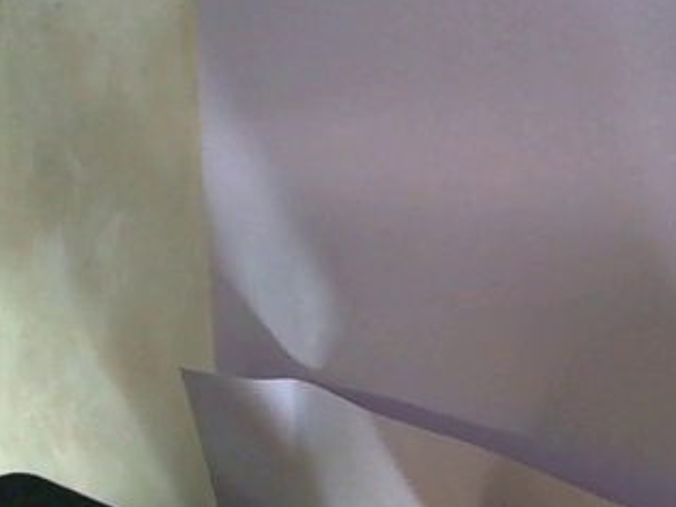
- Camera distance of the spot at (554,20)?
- 83 mm.
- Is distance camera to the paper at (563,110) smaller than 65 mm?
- No.
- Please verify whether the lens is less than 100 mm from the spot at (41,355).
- No.
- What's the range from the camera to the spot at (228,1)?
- 133 mm.
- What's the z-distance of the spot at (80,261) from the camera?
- 189 mm.
